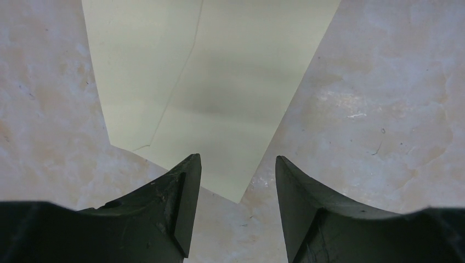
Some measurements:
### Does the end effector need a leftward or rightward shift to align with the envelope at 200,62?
left

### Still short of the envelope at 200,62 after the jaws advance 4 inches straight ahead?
nope

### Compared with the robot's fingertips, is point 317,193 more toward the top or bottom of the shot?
bottom

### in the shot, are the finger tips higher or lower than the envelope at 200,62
lower

